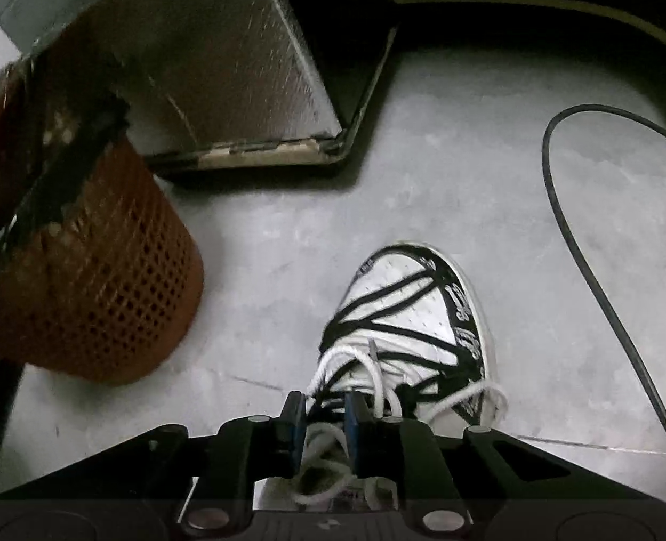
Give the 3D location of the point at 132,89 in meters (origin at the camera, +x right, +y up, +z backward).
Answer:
(-0.188, 0.178, -0.316)

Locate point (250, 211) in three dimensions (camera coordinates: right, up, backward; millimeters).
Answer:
(-87, 64, -414)

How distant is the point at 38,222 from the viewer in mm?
166

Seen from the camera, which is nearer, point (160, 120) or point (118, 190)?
point (118, 190)

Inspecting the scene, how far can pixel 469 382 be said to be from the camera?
0.601ft

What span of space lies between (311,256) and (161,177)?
252mm

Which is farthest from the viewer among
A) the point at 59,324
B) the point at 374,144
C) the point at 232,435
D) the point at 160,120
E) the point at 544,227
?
the point at 374,144

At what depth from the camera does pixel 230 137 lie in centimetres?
35.5

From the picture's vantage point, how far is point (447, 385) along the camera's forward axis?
18.2 cm

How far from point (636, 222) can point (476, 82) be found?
25.7 centimetres

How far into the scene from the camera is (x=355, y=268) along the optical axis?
0.337 meters

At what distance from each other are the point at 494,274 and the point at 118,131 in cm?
28.8

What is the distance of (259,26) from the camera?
0.789 feet

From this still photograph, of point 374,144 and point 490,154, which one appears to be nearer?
point 490,154

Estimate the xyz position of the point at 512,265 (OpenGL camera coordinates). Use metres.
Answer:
(0.144, 0.006, -0.295)

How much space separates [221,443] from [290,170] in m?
0.381

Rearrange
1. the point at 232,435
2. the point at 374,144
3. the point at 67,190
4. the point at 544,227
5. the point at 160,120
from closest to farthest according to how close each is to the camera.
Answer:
1. the point at 232,435
2. the point at 67,190
3. the point at 544,227
4. the point at 160,120
5. the point at 374,144

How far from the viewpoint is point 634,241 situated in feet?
0.885

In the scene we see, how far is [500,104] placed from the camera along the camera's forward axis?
0.399 metres

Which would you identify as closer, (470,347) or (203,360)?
(470,347)

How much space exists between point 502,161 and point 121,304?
1.186 feet

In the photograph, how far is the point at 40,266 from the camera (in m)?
0.200

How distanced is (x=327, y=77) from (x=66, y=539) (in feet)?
1.050
